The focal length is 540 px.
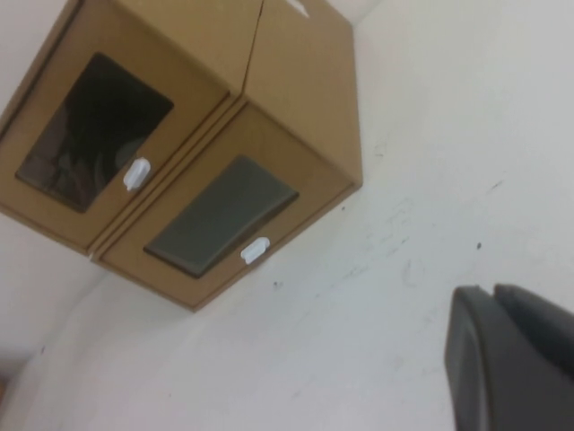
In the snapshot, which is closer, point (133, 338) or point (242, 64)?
point (242, 64)

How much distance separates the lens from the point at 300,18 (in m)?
0.64

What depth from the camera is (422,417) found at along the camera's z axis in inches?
12.71

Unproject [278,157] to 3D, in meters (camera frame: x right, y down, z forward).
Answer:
(-0.001, -0.059, 0.498)

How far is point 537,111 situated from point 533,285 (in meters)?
0.14

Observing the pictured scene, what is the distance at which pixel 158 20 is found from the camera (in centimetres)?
43.2

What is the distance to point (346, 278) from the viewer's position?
0.46m

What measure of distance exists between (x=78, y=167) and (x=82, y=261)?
71.2 centimetres

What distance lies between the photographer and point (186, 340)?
666 millimetres

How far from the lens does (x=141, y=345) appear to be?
79.3 centimetres

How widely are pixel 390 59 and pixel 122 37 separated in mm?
316

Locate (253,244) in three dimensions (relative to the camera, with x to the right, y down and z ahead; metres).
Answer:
(-0.028, 0.025, 0.581)

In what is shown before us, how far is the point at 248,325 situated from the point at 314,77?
0.879ft

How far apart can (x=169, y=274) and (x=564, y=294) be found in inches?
17.14

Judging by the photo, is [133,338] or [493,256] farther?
[133,338]

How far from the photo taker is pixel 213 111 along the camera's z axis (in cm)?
46.8

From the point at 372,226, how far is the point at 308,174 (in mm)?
83

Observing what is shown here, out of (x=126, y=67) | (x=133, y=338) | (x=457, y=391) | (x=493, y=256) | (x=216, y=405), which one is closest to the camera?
(x=457, y=391)

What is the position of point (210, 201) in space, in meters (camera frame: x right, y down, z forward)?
(-0.069, -0.020, 0.542)

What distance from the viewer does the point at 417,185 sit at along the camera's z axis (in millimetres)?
449

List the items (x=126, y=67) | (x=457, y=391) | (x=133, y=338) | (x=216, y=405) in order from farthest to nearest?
1. (x=133, y=338)
2. (x=216, y=405)
3. (x=126, y=67)
4. (x=457, y=391)

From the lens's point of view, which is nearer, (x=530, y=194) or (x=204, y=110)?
(x=530, y=194)

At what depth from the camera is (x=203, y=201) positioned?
542mm
